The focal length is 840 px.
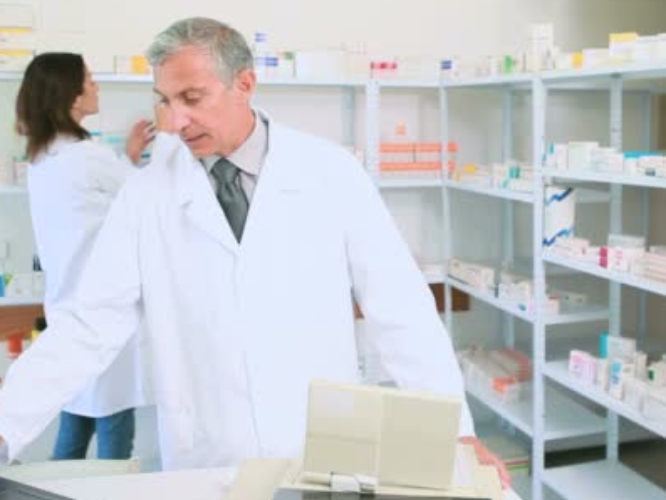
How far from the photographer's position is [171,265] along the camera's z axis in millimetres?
1718

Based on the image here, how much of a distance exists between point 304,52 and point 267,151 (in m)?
1.73

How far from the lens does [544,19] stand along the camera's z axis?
379 cm

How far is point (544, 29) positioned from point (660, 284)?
105 centimetres

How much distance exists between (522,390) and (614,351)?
29.7 inches

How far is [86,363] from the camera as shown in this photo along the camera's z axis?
5.41 ft

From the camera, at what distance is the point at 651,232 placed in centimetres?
417

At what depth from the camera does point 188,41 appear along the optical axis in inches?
61.6

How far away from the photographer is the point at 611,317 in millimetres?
3029

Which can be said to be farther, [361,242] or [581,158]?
[581,158]

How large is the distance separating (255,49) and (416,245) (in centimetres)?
117

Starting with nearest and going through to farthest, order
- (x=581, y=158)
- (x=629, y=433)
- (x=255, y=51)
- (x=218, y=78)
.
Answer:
(x=218, y=78), (x=581, y=158), (x=255, y=51), (x=629, y=433)

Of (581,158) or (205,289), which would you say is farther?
(581,158)

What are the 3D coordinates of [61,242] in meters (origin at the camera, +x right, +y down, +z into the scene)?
(-0.87, -0.02, 2.72)

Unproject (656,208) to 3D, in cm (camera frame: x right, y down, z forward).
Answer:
(161, -20, 414)

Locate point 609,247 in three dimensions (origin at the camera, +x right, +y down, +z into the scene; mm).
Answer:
(861, -8, 2593)

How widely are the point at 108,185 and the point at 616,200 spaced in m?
1.80

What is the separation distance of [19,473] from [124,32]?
2164 mm

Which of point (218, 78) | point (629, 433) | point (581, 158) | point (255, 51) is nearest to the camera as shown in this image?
point (218, 78)

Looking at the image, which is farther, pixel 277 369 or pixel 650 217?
pixel 650 217

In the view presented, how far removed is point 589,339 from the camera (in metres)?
3.93

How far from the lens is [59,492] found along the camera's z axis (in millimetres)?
1452

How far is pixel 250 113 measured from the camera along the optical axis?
1756 mm
